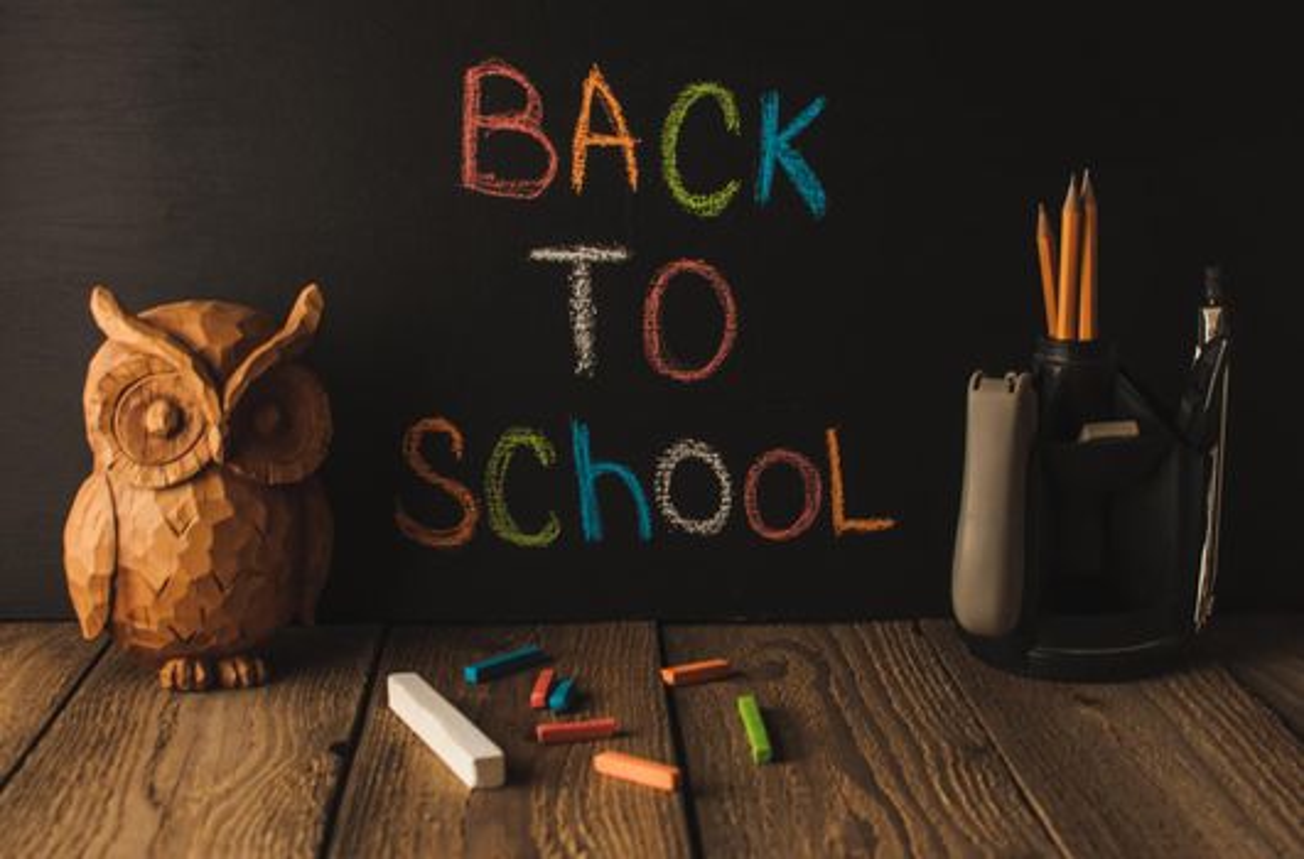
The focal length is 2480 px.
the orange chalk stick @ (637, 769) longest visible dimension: 3.0 cm.
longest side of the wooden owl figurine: 14.4 cm.
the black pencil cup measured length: 12.9 cm.
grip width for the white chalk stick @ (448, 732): 1.6 cm.
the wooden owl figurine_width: 9.1 cm.
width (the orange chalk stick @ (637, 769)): 0.8 cm.
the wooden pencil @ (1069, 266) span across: 0.7 cm.
